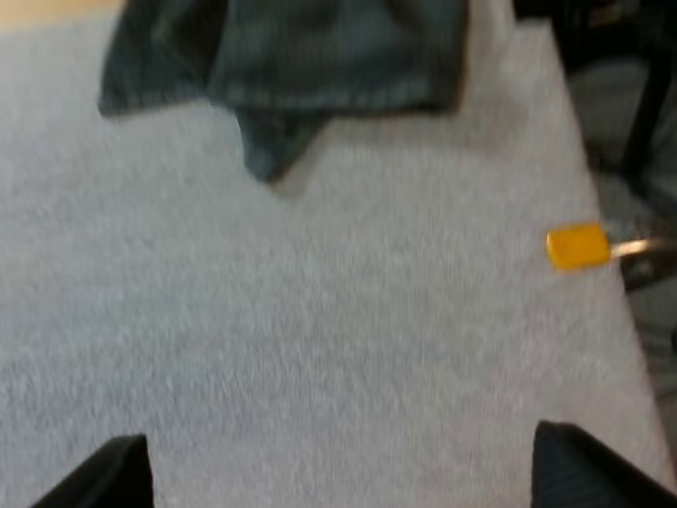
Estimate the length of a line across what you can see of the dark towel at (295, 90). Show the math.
Physical span ≈ 26.2 cm
Edges: (102, 90), (459, 90)
Span in pixels = 459 - 102 = 357 px
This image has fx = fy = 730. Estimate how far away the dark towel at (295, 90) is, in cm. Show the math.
Depth = focal length * physical span / span in pixels = 730 * 26.2 / 357 = 53.6 cm
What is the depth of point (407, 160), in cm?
50.5
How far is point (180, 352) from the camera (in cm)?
47.5
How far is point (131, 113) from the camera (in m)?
0.55
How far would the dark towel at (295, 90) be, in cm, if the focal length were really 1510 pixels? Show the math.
Depth = focal length * physical span / span in pixels = 1510 * 26.2 / 357 = 110.8 cm
